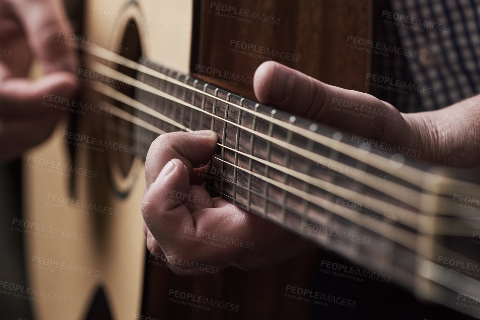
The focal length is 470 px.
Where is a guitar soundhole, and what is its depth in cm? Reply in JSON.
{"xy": [121, 125], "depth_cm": 30.7}
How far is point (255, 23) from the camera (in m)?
0.236
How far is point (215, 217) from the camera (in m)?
0.202
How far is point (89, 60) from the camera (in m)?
0.335
